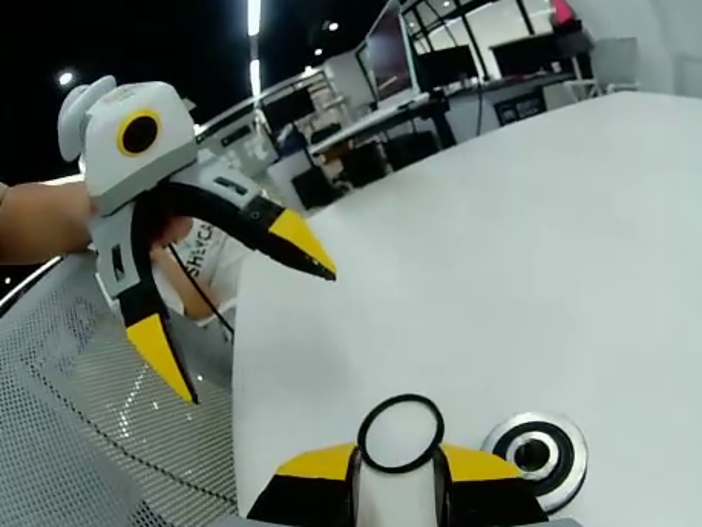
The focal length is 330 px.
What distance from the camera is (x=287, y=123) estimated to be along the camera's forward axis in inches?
124.41

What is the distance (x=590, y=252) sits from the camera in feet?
0.60

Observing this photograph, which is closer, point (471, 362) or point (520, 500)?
point (520, 500)

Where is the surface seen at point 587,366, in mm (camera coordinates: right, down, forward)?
(113, 49, 120)

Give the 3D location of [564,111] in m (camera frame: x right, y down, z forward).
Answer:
(0.482, -0.375, 0.579)

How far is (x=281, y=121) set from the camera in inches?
123.22

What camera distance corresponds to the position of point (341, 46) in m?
4.03

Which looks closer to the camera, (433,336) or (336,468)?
(336,468)

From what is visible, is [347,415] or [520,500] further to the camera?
[347,415]

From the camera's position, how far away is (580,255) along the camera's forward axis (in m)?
0.19

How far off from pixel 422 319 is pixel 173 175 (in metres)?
0.19

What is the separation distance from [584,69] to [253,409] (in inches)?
97.81

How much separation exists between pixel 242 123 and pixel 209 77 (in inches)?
40.55

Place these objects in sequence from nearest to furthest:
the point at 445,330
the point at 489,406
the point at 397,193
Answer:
the point at 489,406 → the point at 445,330 → the point at 397,193

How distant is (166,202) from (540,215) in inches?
11.80

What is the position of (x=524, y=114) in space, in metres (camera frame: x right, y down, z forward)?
(1.058, -0.979, 1.685)

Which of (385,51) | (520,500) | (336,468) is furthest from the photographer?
(385,51)

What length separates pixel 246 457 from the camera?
17.0cm

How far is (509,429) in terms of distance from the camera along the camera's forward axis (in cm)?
10.0

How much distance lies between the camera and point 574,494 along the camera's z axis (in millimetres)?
71

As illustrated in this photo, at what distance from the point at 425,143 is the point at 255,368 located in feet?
7.63

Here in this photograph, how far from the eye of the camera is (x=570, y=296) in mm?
162

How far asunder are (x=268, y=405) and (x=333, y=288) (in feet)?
0.42
